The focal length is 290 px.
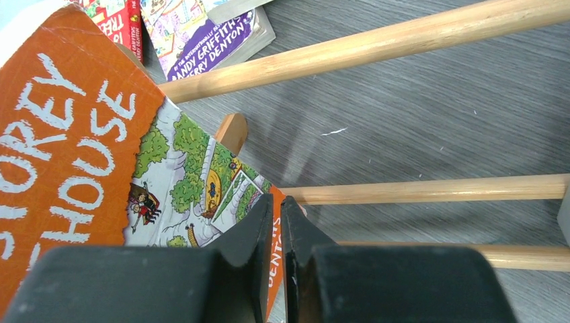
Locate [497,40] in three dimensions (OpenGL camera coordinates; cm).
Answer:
(16.3, 9.4, -21.7)

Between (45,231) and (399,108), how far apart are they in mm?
246

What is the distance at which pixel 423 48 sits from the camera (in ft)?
0.422

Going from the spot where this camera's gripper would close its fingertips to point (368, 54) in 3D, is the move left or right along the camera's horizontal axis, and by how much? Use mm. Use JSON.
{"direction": "right", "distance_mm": 44}

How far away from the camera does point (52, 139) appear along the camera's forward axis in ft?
0.328

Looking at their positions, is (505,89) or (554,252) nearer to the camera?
(554,252)

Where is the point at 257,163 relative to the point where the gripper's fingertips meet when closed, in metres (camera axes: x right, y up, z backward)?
(-0.022, 0.019, -0.158)

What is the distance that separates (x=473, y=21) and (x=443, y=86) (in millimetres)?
127

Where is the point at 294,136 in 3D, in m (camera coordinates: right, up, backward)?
(0.012, 0.028, -0.288)

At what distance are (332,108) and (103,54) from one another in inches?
7.87

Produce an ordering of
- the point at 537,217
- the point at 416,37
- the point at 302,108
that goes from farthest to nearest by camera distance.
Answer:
the point at 302,108 → the point at 537,217 → the point at 416,37

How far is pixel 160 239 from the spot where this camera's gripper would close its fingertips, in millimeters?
59

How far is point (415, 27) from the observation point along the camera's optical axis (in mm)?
126

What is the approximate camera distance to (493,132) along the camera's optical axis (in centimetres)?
22.1

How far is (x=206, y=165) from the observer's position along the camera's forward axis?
16.0 cm

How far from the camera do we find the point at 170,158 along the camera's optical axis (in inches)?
5.54

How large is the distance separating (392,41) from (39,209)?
6.10 inches

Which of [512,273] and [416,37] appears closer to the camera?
[416,37]

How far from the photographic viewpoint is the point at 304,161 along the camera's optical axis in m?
0.286

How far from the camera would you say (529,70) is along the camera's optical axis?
21.0cm

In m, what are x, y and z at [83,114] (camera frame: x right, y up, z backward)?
(-0.073, 0.019, -0.107)

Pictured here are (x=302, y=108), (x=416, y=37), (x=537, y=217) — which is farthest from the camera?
(x=302, y=108)

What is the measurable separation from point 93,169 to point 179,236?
5.2 cm

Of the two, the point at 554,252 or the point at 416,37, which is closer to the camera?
the point at 416,37

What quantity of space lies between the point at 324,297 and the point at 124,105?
11.7 centimetres

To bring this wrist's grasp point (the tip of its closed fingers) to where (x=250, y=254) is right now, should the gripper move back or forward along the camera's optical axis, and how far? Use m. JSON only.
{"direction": "back", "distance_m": 0.076}

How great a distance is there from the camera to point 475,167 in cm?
22.7
